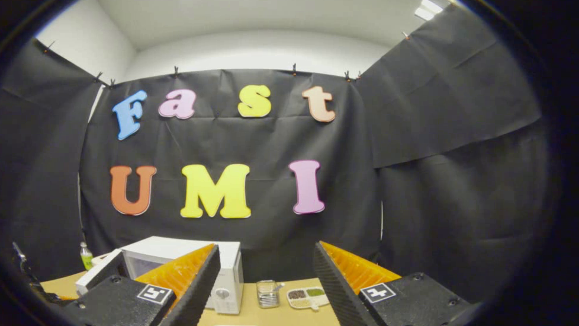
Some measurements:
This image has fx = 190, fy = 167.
Next, the distance between the microwave located at (228, 274) and point (328, 102).
116.0 cm
Please determine how far apart point (330, 176) and point (311, 234) are.
36.5 cm
Checking: how far is point (334, 192) from point (257, 72)?
97.9 cm
How far off is the microwave located at (228, 274) from whoever took this picture?
44.5 cm
Estimate how far from the lens point (328, 172) is.
101.9 cm
What distance is point (330, 176) from the camera at?
102.2 cm
Depth of point (334, 192) from the viewer?
102.6 cm
